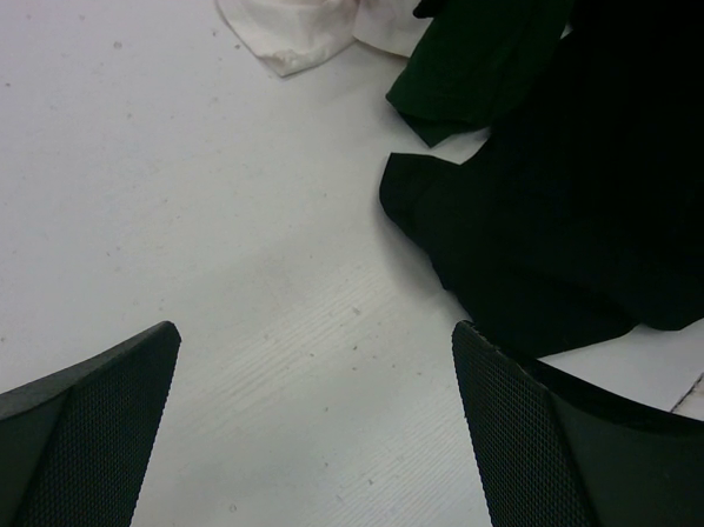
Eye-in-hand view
1. How far should the hand move laterally to line up with the white cloth at <293, 32> (cm)?
left by 3 cm
